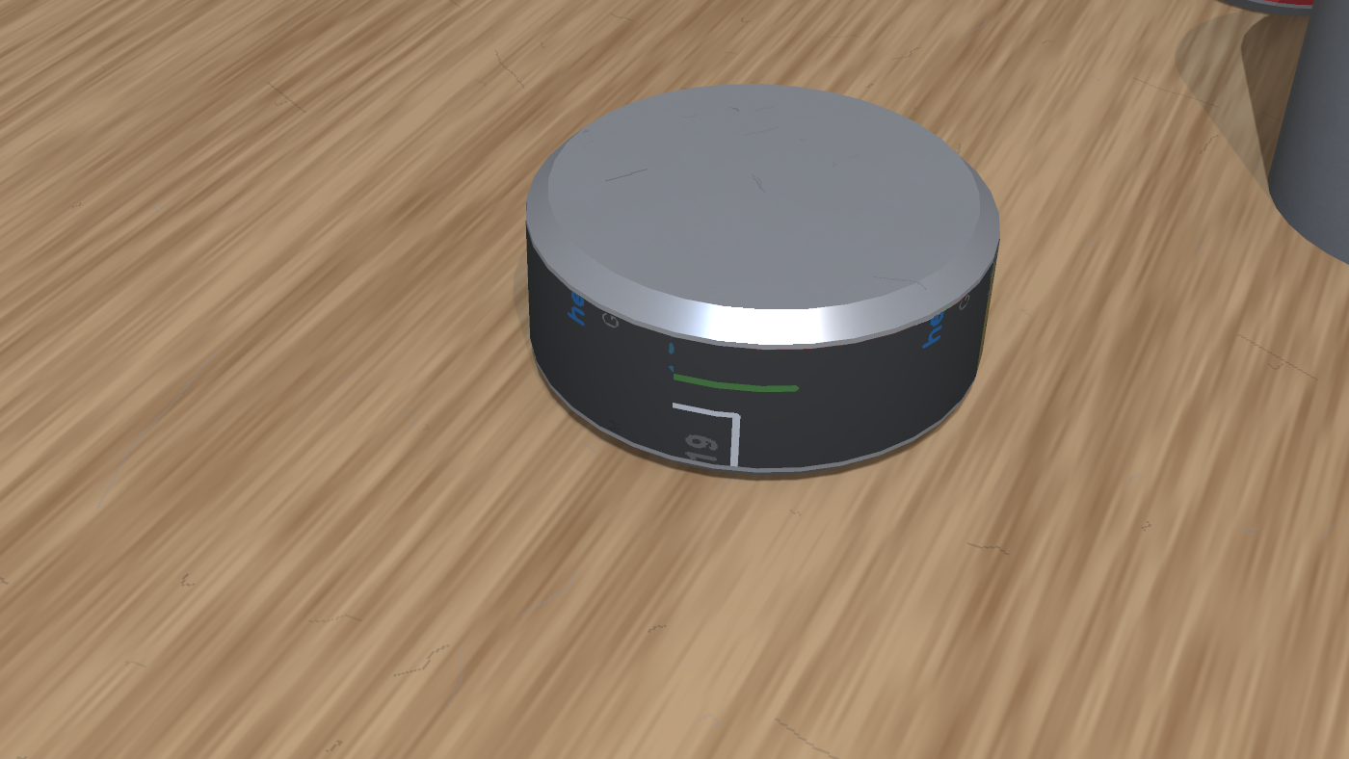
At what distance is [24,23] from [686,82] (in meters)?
0.166

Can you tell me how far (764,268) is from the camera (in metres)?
0.293

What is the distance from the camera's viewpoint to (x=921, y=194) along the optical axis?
1.028ft

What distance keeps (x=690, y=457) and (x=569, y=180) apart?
5.5cm

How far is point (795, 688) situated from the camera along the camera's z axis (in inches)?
10.47

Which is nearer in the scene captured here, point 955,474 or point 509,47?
point 955,474

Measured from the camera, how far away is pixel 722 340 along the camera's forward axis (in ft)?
0.931

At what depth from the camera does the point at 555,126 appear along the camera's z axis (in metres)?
0.401

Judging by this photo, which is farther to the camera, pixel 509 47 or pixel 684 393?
pixel 509 47

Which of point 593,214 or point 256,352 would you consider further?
point 256,352

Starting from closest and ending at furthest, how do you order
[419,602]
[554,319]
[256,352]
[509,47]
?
1. [419,602]
2. [554,319]
3. [256,352]
4. [509,47]

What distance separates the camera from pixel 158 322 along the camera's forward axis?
1.108 feet

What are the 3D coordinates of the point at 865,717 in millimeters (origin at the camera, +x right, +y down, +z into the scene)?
(28, 50, 262)

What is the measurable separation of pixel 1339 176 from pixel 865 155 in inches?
4.11

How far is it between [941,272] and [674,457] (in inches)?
2.17

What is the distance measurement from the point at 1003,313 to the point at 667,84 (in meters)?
0.114

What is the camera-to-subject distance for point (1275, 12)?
45.3 centimetres

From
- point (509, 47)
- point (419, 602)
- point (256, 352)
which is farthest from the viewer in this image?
point (509, 47)

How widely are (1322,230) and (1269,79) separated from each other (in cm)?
7.5

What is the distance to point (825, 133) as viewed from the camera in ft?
1.082

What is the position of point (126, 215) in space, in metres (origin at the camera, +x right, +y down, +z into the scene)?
(-0.114, -0.034, 0.368)

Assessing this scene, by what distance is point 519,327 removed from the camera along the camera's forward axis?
0.339m

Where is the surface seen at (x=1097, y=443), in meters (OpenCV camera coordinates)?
(0.075, 0.011, 0.314)
